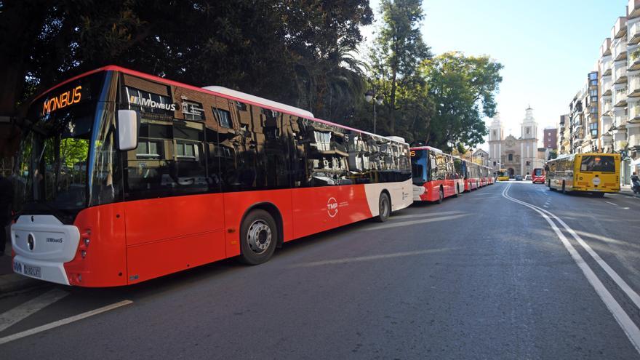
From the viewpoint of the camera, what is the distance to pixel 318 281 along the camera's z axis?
5.14 metres

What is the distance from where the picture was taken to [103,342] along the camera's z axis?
339 centimetres

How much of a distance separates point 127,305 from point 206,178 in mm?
1903

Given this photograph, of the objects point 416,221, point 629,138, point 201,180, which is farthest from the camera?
point 629,138

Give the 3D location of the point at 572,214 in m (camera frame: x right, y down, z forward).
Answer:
(8.53, 1.18, 12.48)

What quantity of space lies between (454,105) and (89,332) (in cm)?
3771

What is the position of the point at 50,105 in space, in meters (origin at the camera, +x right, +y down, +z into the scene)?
(-3.52, -0.97, 4.81)

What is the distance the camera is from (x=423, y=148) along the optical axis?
56.5ft

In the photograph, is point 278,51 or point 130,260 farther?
point 278,51

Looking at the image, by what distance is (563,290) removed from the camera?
457 centimetres

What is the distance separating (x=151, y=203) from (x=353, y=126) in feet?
69.8

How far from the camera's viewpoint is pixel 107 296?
482cm

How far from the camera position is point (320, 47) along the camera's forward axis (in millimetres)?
12727

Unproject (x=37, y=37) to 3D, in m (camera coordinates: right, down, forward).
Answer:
(-6.89, -3.47, 8.98)

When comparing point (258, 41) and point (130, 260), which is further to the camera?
point (258, 41)

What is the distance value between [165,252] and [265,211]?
2070 millimetres

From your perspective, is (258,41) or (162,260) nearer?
(162,260)

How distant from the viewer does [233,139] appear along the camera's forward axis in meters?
5.86

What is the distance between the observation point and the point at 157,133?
187 inches

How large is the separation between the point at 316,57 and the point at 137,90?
30.7 ft

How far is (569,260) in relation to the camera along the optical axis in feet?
19.9

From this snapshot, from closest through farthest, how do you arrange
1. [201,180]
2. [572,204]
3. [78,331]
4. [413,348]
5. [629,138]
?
1. [413,348]
2. [78,331]
3. [201,180]
4. [572,204]
5. [629,138]

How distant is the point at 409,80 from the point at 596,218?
1814 centimetres
